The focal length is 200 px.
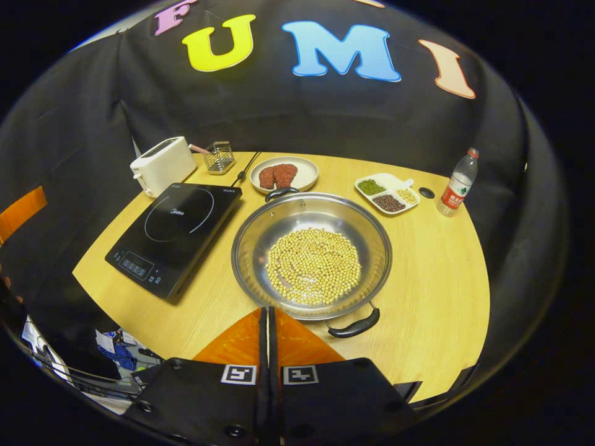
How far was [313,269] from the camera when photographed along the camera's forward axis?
1.185 feet

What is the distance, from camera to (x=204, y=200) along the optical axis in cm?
45.6

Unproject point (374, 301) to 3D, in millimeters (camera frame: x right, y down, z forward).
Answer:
(141, 154, 308)

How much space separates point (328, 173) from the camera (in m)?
0.622

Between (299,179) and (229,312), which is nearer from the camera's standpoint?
(229,312)

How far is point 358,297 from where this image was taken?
0.932ft

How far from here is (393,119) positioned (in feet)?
1.780

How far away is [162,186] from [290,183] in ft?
1.399

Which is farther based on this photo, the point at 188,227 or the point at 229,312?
the point at 188,227

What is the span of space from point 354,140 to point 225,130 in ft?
1.704

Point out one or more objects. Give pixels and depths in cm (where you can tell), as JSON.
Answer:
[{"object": "beans", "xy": [314, 265], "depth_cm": 36.5}, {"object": "wooden table", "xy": [440, 272]}, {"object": "divided dish", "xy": [388, 193], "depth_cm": 51.1}]

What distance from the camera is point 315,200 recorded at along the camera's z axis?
0.410 metres

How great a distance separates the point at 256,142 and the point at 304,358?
81.9cm

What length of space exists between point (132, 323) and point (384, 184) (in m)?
0.754

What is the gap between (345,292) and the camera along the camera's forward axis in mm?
324

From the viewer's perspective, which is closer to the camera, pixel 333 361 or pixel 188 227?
pixel 333 361

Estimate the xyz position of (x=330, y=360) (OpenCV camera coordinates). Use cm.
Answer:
(2.0, 7.6, 7.5)

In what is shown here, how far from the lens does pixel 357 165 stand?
657 mm
